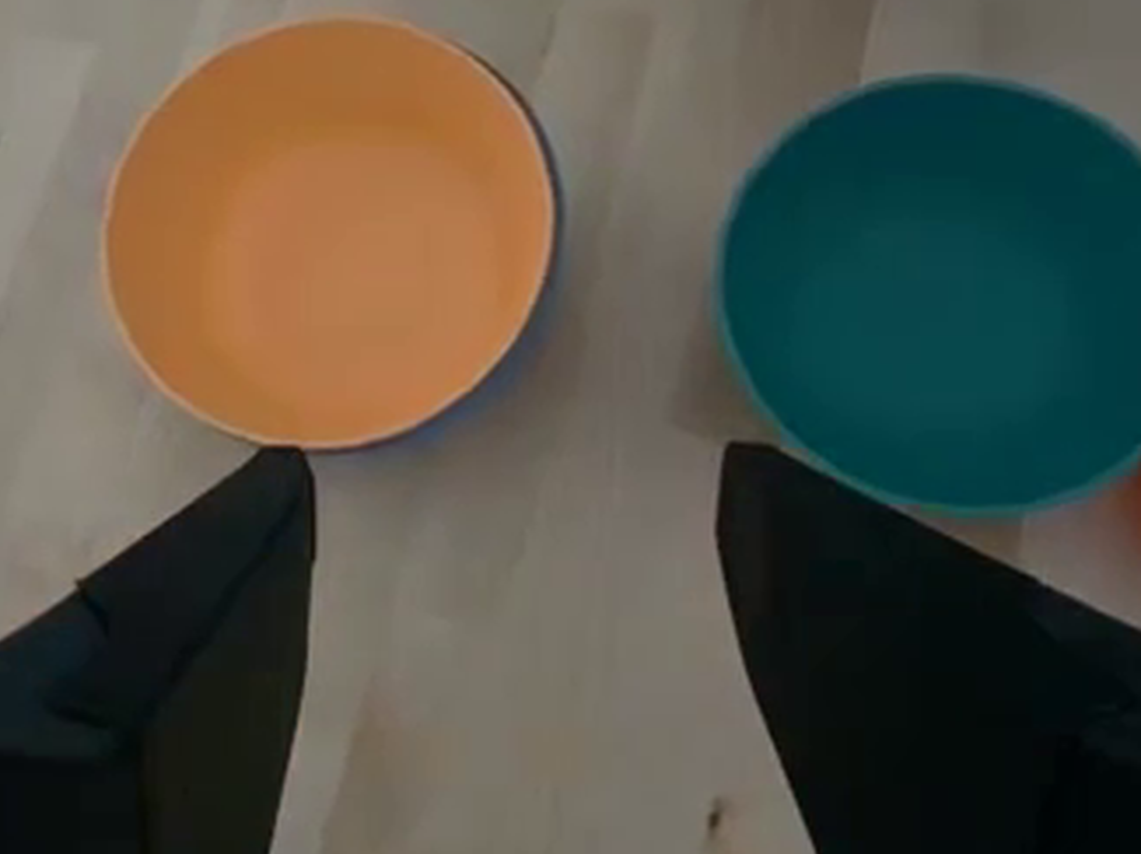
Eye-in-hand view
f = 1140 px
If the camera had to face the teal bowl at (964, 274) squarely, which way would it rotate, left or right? Right
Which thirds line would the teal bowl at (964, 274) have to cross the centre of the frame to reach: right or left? Left
